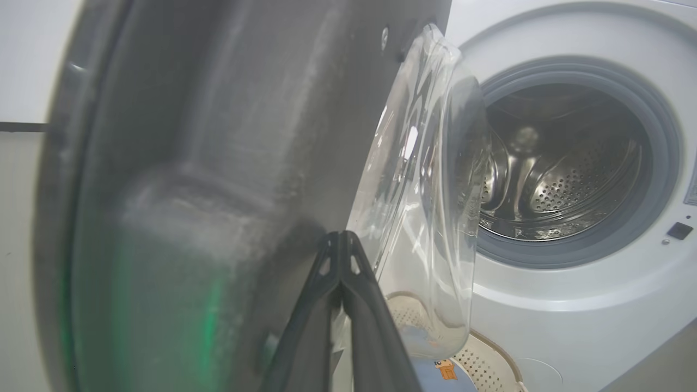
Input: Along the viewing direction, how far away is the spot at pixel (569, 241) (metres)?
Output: around 0.427 m
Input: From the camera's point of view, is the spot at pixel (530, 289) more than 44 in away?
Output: no
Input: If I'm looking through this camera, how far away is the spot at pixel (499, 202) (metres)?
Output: around 0.477 m
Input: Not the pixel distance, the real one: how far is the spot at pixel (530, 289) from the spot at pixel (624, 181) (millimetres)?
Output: around 225 mm
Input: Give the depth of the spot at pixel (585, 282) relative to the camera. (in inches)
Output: around 16.6 in
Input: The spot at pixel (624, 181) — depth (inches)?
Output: around 14.4 in
